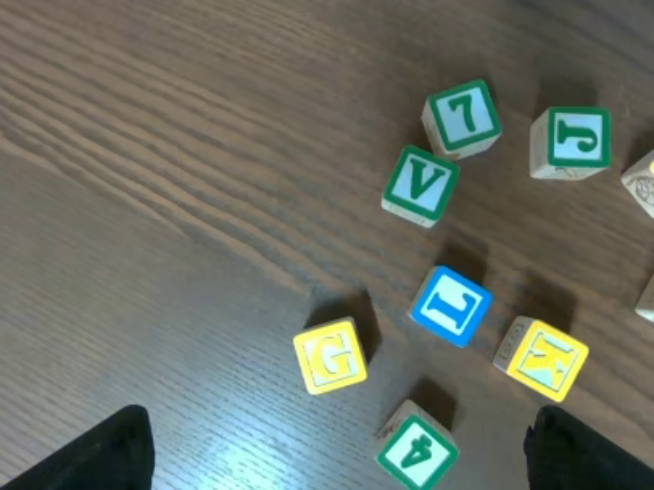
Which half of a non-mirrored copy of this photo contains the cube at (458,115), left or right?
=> right
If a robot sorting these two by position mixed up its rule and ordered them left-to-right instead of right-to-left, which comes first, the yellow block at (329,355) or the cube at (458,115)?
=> the yellow block
